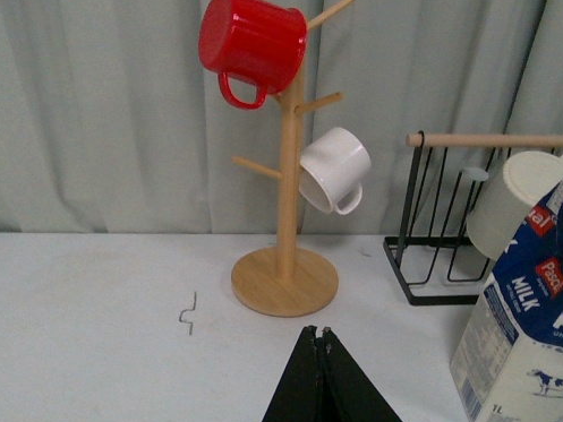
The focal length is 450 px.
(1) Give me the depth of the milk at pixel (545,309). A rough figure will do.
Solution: 304 mm
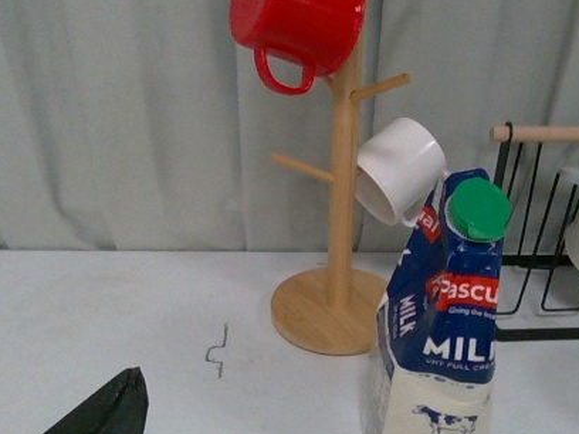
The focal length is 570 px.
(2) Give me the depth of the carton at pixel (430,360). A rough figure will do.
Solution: 296 mm
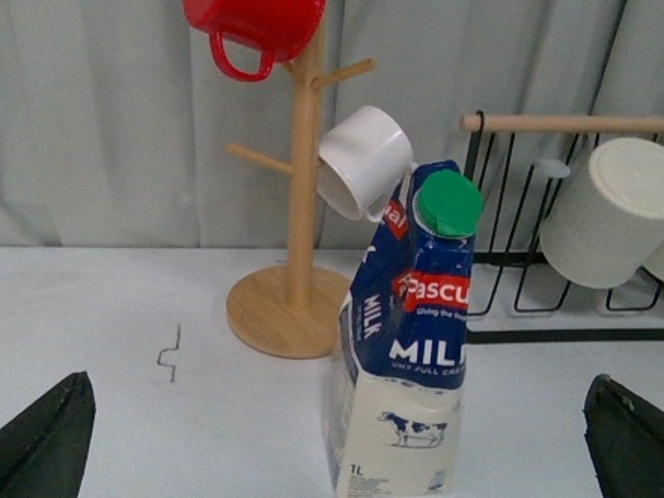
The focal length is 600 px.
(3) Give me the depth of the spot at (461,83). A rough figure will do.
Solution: 539 mm
